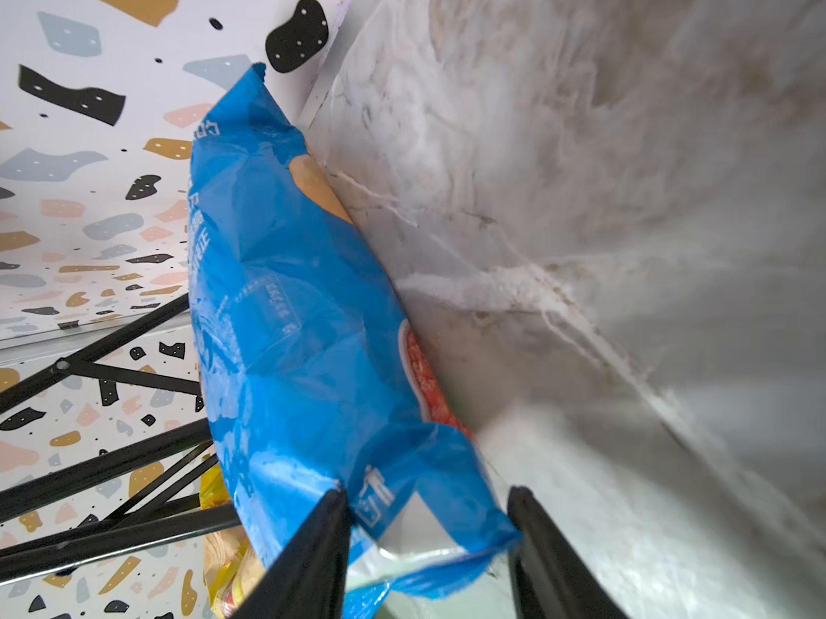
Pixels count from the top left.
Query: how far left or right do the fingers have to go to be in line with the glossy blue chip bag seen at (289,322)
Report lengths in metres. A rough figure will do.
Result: 0.05 metres to the left.
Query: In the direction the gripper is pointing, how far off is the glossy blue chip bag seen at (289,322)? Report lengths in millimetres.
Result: Around 36 millimetres.
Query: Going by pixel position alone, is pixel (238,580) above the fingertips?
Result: No.
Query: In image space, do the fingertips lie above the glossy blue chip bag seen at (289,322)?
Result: No.
